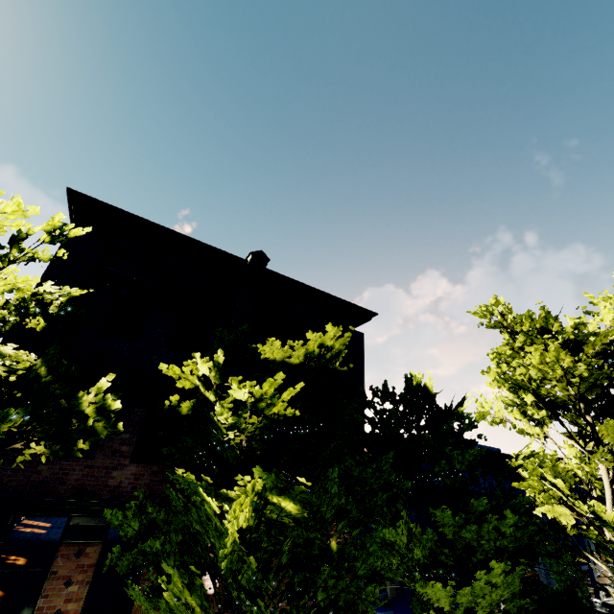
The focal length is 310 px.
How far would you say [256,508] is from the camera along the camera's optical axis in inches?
171

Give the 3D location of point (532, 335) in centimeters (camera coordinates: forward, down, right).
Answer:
(1444, 133, 1063)

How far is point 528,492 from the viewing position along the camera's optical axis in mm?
13367

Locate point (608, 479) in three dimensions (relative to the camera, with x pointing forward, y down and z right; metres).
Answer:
(12.40, 6.95, 12.19)

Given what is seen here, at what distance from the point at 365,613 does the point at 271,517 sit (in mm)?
2033

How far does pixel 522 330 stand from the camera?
1456 centimetres

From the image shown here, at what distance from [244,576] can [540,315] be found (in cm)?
1551

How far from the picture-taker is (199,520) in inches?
189

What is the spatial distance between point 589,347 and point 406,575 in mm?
13928

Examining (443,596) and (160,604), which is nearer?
(160,604)

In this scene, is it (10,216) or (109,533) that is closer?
(10,216)

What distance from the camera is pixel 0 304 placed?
18.9ft

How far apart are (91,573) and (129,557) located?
8.26 feet

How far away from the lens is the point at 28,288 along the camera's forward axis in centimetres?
646

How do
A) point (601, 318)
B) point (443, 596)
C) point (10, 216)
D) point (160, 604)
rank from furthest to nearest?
point (601, 318) → point (443, 596) → point (160, 604) → point (10, 216)

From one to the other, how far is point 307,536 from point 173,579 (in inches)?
75.5

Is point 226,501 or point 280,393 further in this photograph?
point 280,393

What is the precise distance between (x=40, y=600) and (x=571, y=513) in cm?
1939

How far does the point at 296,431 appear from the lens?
7859 mm

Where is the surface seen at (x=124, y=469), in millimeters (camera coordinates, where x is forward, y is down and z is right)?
(7664, 4060, -4563)

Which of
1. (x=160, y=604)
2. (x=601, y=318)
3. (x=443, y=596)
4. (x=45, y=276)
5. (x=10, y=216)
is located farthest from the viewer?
(x=601, y=318)

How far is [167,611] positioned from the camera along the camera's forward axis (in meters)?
4.50

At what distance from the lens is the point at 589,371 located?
12984 millimetres
